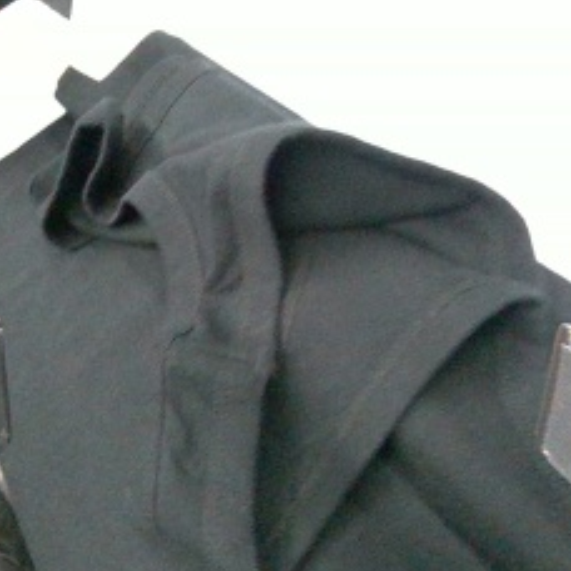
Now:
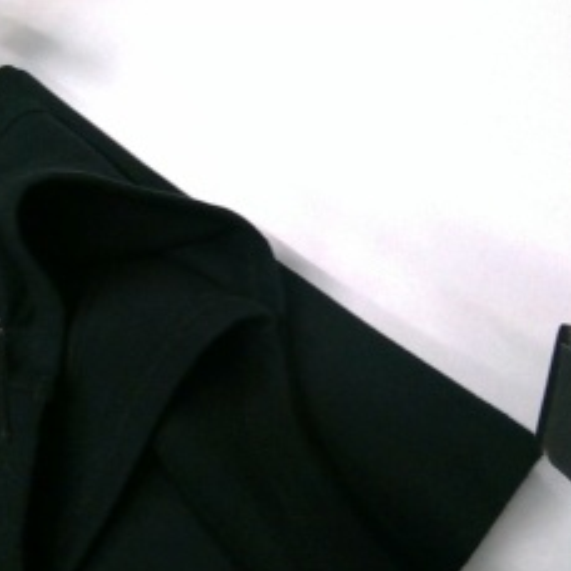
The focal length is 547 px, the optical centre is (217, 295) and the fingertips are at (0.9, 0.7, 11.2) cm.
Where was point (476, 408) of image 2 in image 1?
out of view
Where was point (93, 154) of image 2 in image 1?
[284, 115]
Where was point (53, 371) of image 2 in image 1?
[272, 343]
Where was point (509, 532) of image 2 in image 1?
out of view
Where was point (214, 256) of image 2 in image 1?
[450, 232]
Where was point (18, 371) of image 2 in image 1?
[231, 341]
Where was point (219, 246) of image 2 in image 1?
[453, 221]
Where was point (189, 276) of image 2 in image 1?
[421, 251]
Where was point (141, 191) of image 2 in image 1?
[388, 154]
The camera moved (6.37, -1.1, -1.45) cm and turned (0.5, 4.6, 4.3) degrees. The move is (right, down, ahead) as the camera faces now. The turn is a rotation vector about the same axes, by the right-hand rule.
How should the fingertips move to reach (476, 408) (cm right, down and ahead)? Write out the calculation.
Match in image 1: out of view, so can't triangulate
Depth by eye ≈ 15.9 cm
Right of the camera = (x − centre x) × depth / focal length = (476 − 217) × 15.9 / 547 = 7.5 cm
Down from the camera = (y − centre y) × depth / focal length = (408 − 295) × 15.9 / 547 = 3.3 cm
Offset = (right, down, depth) − fingertips = (7.5, 3.3, 15.9) − (0.9, 0.7, 11.2) = (6.6, 2.6, 4.7) cm
Between the fingers? no
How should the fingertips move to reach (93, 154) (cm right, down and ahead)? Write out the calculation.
Match in image 1: (284, 115)
Lens distortion: small
With the camera's turn undone = (284, 115) rotated by (-0.5, -4.6, -4.3) degrees = (226, 118)
Shift in x = 226 − 93 = 133 px
Pixels from centre = 226 − 217 = 9 px
Depth = (focal length × move right − pixels from centre × move ahead) / shift = (547 × 6.37 − 9 × (-1.45)) / 133 = (3484.39 − (-13.05)) / 133 = 3497.44 / 133 = 26.3 cm
Right of the camera = (x − centre x) × depth / focal length = (93 − 217) × 26.3 / 547 = -6.0 cm
Down from the camera = (y − centre y) × depth / focal length = (154 − 295) × 26.3 / 547 = -6.8 cm
Offset = (right, down, depth) − fingertips = (-6.0, -6.8, 26.3) − (0.9, 0.7, 11.2) = (-6.9, -7.5, 15.1) cm
Between the fingers? no
